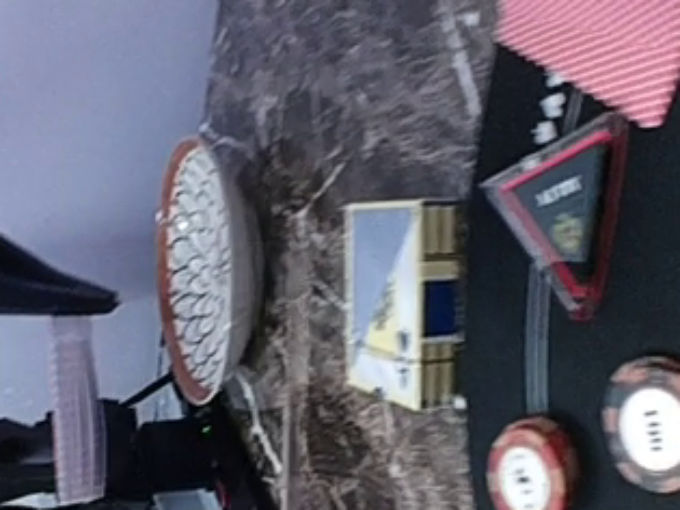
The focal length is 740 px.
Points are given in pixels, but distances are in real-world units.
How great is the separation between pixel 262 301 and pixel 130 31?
28.0 cm

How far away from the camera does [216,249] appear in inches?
23.36

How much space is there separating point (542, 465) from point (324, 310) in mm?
208

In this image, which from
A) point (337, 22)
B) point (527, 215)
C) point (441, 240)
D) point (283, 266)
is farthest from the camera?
point (283, 266)

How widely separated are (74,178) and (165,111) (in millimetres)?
106

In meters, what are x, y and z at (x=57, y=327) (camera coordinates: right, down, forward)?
(-0.096, 0.025, 0.239)

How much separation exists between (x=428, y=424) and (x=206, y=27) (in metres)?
0.45

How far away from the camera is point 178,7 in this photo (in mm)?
623

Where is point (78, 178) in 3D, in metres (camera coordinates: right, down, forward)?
(-0.243, -0.073, 0.658)

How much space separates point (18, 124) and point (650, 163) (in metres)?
0.56

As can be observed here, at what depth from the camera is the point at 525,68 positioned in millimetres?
269

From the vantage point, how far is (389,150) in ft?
1.20

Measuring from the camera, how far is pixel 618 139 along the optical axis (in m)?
0.23

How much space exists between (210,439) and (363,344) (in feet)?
0.97

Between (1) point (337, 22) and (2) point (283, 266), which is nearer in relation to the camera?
(1) point (337, 22)

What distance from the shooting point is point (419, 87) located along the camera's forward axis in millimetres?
340

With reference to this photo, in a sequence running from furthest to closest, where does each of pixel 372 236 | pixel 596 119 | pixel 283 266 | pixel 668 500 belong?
1. pixel 283 266
2. pixel 372 236
3. pixel 596 119
4. pixel 668 500

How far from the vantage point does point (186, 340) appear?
2.018 feet

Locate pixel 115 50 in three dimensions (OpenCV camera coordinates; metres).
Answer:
(-0.197, -0.182, 0.617)

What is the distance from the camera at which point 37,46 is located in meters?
0.59

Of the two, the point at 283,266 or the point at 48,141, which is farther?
the point at 48,141

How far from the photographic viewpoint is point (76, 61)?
1.989 feet

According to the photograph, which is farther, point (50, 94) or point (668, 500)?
point (50, 94)
